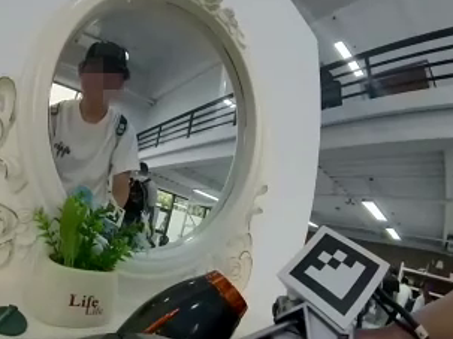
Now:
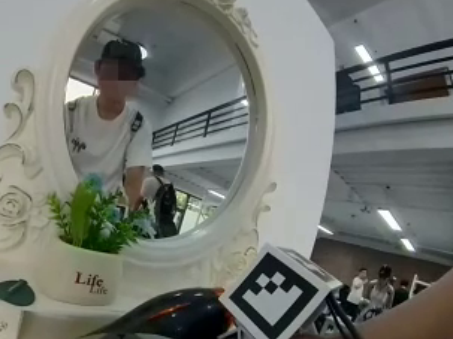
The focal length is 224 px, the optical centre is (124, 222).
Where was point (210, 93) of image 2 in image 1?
[192, 93]
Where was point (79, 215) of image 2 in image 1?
[70, 232]
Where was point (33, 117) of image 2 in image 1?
[15, 127]
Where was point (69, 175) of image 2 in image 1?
[56, 188]
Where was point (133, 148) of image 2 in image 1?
[119, 153]
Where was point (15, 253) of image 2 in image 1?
[2, 274]
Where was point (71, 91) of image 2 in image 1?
[54, 97]
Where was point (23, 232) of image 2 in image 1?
[9, 251]
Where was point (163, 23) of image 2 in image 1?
[148, 24]
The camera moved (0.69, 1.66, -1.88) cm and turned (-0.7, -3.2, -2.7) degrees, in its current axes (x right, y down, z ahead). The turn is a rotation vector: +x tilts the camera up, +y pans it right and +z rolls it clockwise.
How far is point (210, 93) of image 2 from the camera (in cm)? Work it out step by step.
In image 1: (192, 93)
Lens distortion: too large to triangulate
Depth ≈ 47.2 cm
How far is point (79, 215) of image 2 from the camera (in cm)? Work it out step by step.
In image 1: (70, 232)
Lens distortion: small
Corrected for the turn = (70, 232) rotated by (0.7, 3.2, 2.7) degrees = (83, 227)
Parallax in y = 227 − 215 = 12 px
Pixels from centre = 227 − 222 = 5 px
Depth = (focal length × move down − pixels from centre × move ahead) ÷ parallax = (224 × 1.66 − 5 × (-1.88)) ÷ 12 = (371.84 − (-9.4)) ÷ 12 = 381.24 ÷ 12 = 31.8 cm
